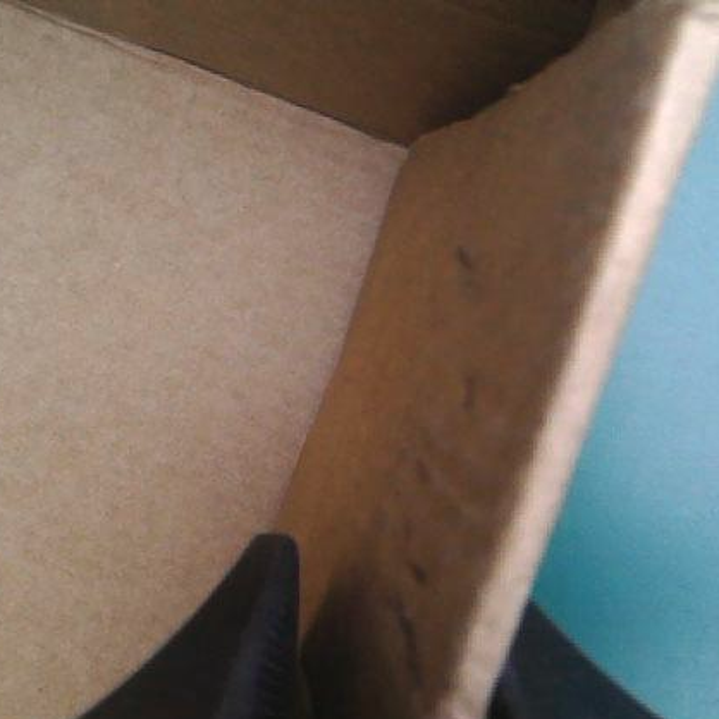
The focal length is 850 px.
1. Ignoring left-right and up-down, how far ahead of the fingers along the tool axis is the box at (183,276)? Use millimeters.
67 millimeters.
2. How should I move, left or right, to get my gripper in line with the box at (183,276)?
Left.
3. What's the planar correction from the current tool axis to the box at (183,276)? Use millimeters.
Left by 38 millimeters, then up by 30 millimeters.
